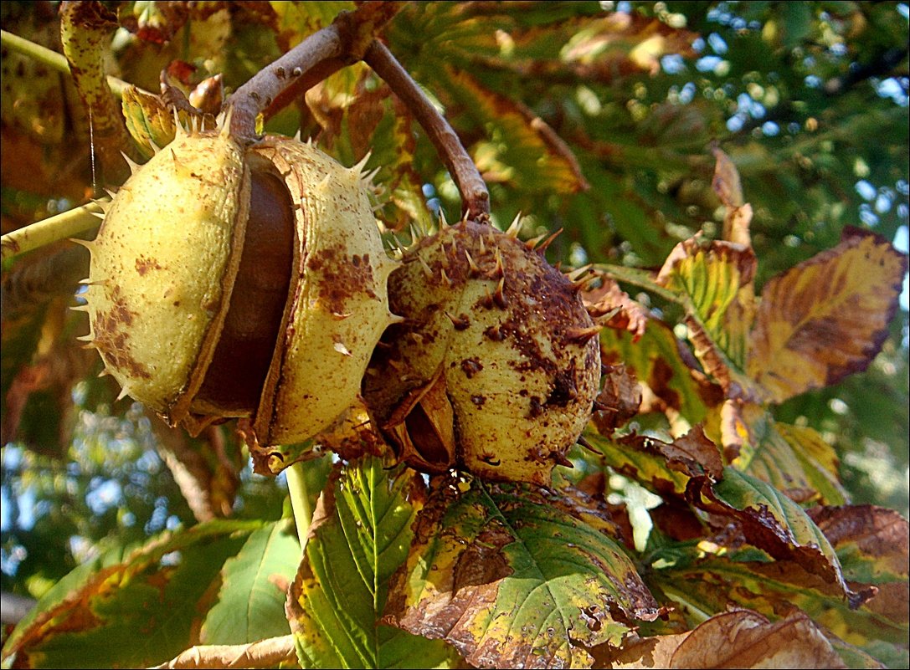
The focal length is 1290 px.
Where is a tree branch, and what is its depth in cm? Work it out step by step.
Pixel: (434, 131)
Opposite edges: (374, 40), (489, 217)
Size in the image = sqrt((489 - 374)^2 + (217 - 40)^2) = 211 px
True size: about 3.8 cm
Depth = focal length * true size / size in the image = 1290 * 3.8 / 211 = 23.2 cm
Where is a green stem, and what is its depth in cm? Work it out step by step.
Pixel: (300, 501)
Opposite edges: (295, 462), (305, 548)
Size in the image = sqrt((305 - 295)^2 + (548 - 462)^2) = 87 px
True size: about 1.6 cm
Depth = focal length * true size / size in the image = 1290 * 1.6 / 87 = 23.7 cm
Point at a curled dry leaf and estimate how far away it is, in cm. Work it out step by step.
Pixel: (774, 524)
Opposite edges: (694, 479), (871, 595)
Size in the image = sqrt((871 - 694)^2 + (595 - 479)^2) = 212 px
True size: about 3.7 cm
Depth = focal length * true size / size in the image = 1290 * 3.7 / 212 = 22.5 cm
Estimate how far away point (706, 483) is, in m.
0.228
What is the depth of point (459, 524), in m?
0.218
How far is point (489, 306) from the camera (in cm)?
20.5
